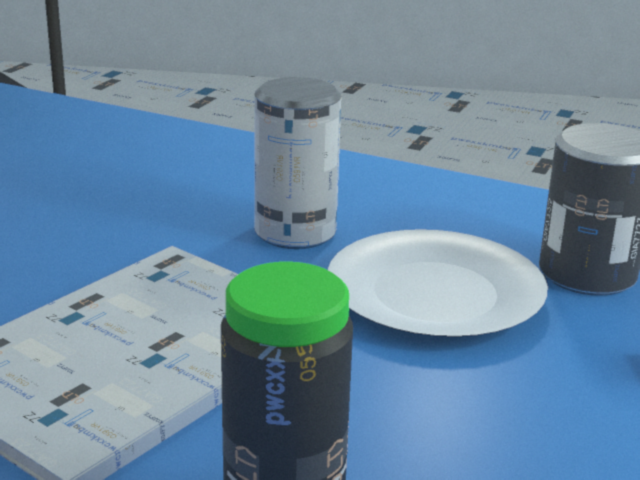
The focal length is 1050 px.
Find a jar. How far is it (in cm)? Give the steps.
Position in the image: (286, 374)
Edges: (221, 370), (350, 370)
Size in pixels = 350 - 221 = 129 px
True size ≈ 6.0 cm
Depth = focal length * true size / size in pixels = 1050 * 6.0 / 129 = 48.8 cm
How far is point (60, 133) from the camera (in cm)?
103.9
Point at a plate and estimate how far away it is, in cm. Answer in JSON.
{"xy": [439, 282], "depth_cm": 77.8}
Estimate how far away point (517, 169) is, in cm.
277.0
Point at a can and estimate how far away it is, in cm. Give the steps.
Position in the image: (296, 161)
Edges: (297, 77), (297, 248)
Size in pixels = 248 - 77 = 171 px
True size ≈ 13.3 cm
Depth = focal length * true size / size in pixels = 1050 * 13.3 / 171 = 81.7 cm
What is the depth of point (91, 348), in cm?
67.0
